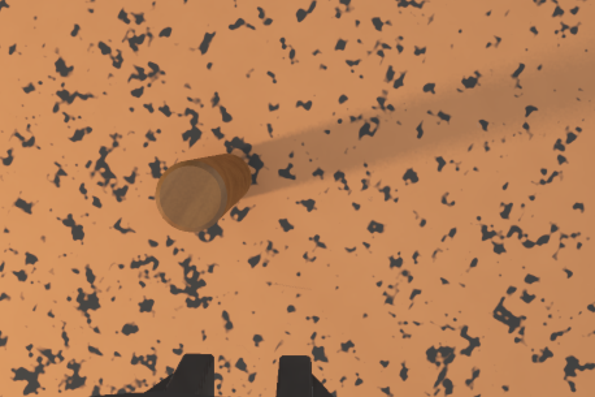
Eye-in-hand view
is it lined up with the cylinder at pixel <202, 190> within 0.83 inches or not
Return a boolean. false
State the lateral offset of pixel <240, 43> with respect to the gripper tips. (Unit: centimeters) Roughly 1.2 centimeters to the left.
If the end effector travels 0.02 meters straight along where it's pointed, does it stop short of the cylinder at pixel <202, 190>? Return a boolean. true
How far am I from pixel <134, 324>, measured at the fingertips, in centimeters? Pixel <134, 324> is 13.7 centimeters away.
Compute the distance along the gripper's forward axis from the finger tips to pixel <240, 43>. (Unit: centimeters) 12.2 centimeters more.
